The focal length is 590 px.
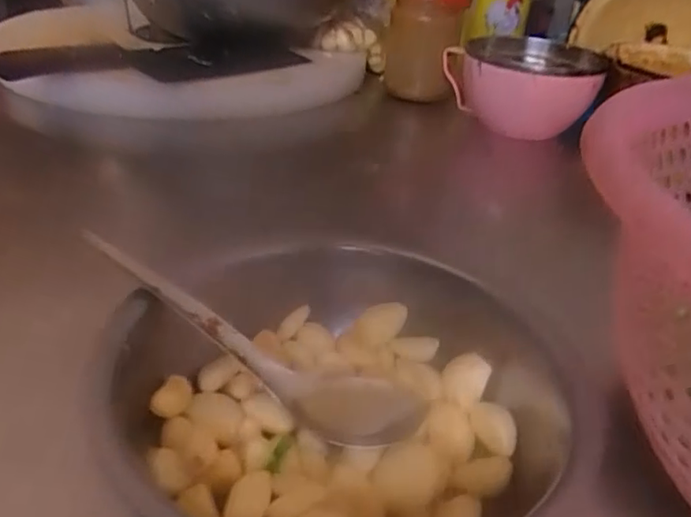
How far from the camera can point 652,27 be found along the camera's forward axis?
69.2 cm

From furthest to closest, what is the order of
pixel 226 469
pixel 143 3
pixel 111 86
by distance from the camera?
pixel 143 3
pixel 111 86
pixel 226 469

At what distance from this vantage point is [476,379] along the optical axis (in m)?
0.266

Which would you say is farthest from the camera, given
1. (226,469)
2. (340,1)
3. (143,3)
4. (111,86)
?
(340,1)

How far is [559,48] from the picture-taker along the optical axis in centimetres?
68.7

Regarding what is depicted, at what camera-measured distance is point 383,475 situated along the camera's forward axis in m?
0.231

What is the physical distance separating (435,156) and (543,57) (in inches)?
6.60

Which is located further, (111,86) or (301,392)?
(111,86)

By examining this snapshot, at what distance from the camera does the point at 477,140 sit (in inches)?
26.97

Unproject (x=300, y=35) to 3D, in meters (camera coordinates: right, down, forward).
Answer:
(-0.056, -0.276, 0.732)

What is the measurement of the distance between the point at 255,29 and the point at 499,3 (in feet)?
1.140

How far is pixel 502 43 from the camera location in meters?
0.692

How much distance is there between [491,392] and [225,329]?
121mm

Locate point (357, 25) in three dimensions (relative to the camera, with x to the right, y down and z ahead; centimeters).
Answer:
(1.6, -30.0, 76.5)

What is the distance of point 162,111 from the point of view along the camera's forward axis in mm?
619

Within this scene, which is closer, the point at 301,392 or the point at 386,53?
the point at 301,392

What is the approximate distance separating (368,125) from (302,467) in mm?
585

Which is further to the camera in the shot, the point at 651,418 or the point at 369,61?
the point at 369,61

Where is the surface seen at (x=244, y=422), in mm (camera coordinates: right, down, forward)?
(-41, 67, 242)

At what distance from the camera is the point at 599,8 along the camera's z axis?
66.0cm

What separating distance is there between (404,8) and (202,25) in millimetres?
234

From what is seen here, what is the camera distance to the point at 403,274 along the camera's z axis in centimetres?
31.6

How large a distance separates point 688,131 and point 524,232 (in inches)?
13.80
